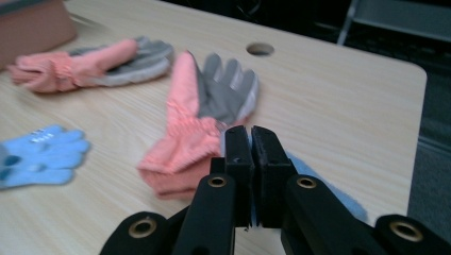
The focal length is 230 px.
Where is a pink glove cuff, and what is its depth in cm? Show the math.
Pixel: (189, 143)
Edge pixels: (140, 163), (218, 130)
Span in pixels = √((218 - 140)² + (163 - 130)²) = 85 px
True span ≈ 7.8 cm
Distance from the camera = focal length · true span / span in pixels = 230 · 7.8 / 85 = 21.1 cm
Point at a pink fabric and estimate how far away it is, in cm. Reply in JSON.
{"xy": [50, 71], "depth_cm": 30.8}
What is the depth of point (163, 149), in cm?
21.4
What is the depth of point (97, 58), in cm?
31.6
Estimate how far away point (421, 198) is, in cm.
83.9
